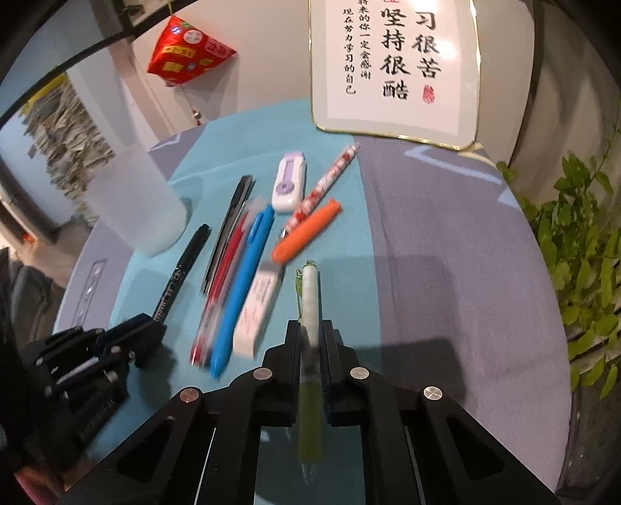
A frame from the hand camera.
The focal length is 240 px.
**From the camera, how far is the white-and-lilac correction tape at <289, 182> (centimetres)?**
19.2 centimetres

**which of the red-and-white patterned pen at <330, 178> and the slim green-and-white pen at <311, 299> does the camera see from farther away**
the red-and-white patterned pen

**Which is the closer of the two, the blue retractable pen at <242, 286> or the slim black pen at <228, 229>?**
the blue retractable pen

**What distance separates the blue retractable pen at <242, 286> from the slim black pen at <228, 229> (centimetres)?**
6.0 centimetres

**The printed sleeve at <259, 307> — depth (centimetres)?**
14.6 centimetres

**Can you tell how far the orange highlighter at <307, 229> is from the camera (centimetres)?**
17.0 centimetres

